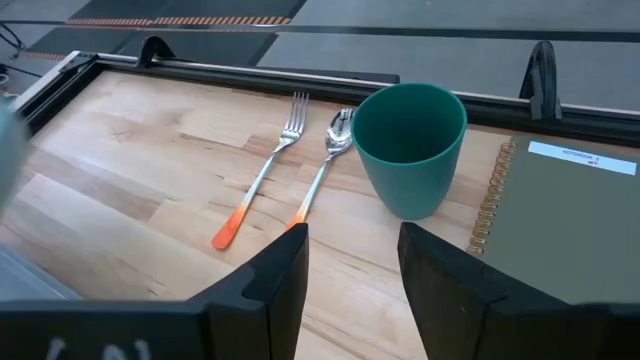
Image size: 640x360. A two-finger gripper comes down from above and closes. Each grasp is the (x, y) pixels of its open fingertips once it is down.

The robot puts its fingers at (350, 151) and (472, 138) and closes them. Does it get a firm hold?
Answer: Yes

